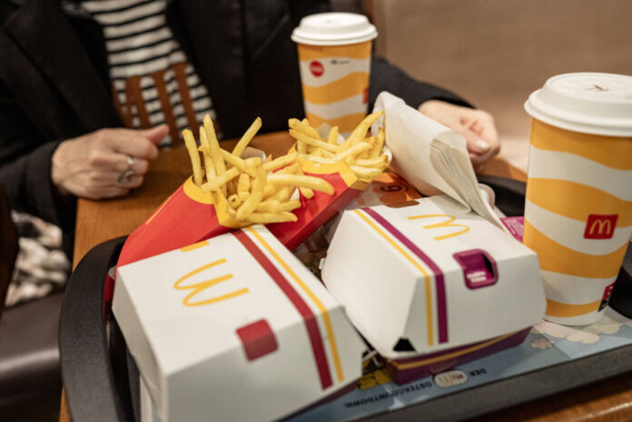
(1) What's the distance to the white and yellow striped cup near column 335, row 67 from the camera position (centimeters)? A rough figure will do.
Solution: Looks like 78 centimeters.
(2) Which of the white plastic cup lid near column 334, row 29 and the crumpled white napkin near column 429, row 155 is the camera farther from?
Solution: the white plastic cup lid
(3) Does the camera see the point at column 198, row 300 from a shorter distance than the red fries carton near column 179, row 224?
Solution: yes
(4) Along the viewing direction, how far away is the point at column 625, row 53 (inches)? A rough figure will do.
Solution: About 43 inches.
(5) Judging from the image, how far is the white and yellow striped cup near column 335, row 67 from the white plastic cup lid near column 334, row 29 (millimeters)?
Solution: Around 39 millimeters, point to point.
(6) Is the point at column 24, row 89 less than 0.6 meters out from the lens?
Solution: no
